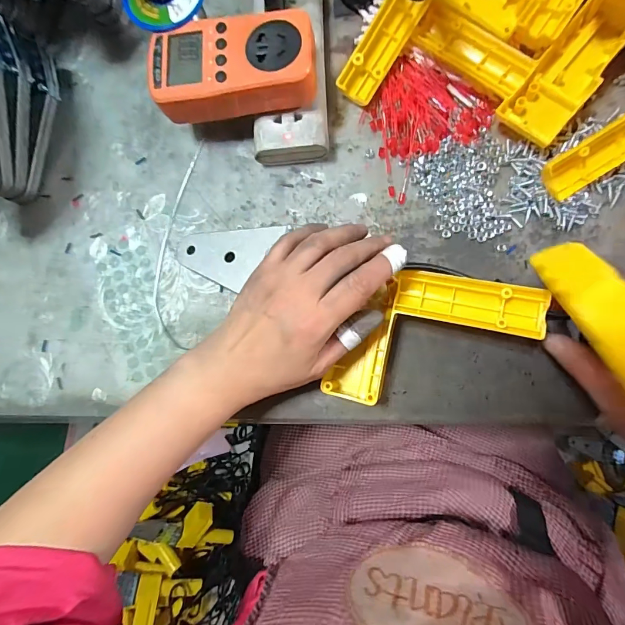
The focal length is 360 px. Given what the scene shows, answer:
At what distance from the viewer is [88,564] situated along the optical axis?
0.227 metres

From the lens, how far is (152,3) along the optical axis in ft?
0.913

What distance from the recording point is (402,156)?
29.7 cm

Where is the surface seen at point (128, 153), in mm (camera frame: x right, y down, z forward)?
(-169, -148, 334)

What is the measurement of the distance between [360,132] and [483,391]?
0.241 meters

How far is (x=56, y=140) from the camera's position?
34.1cm

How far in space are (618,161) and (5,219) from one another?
0.527 m

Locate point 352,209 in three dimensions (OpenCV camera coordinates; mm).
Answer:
(35, -90, 306)

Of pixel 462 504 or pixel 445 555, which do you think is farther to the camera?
pixel 462 504

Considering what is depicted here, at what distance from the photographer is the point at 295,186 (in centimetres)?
31.3

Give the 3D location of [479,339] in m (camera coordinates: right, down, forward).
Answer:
(0.134, 0.021, 0.283)

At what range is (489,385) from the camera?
0.912 feet

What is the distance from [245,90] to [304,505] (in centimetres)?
40.4

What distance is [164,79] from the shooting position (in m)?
0.272

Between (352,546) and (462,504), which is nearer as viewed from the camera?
(352,546)

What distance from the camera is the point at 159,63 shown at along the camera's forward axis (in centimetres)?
27.5

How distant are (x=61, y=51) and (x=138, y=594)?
3.341 feet

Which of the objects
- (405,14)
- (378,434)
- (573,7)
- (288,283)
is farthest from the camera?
(378,434)

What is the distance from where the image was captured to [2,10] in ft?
1.005

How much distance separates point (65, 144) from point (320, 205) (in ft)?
0.829

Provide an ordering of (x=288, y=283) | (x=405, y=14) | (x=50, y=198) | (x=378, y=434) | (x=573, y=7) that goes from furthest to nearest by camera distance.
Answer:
(x=378, y=434) > (x=50, y=198) > (x=405, y=14) > (x=573, y=7) > (x=288, y=283)

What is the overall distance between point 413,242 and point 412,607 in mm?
250
